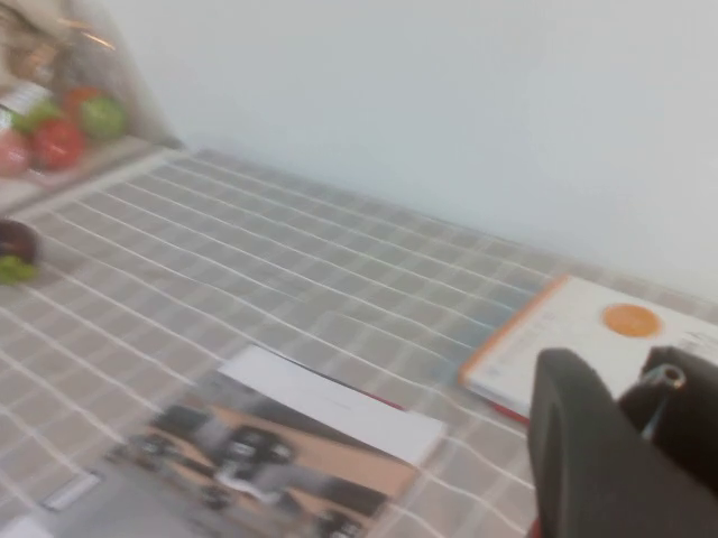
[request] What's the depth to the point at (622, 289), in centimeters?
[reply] Somewhere near 71.6cm.
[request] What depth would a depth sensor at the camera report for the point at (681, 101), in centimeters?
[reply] 59.3cm from the camera.
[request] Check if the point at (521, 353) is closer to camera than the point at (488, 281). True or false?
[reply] true
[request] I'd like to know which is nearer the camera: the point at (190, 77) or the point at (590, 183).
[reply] Closer: the point at (590, 183)
